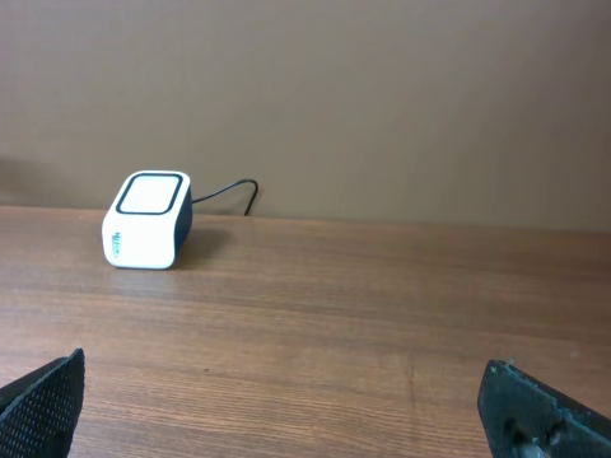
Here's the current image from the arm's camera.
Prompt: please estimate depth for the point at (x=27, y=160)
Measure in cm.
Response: That's 62.7cm.

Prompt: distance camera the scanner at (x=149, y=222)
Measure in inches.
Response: It's 18.7in away.

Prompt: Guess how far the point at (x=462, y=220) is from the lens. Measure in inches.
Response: I'd say 24.4in.

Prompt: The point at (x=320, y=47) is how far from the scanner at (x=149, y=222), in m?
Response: I get 0.306m.

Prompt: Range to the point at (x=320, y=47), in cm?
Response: Depth: 52.8cm.

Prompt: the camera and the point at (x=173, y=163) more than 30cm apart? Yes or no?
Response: yes

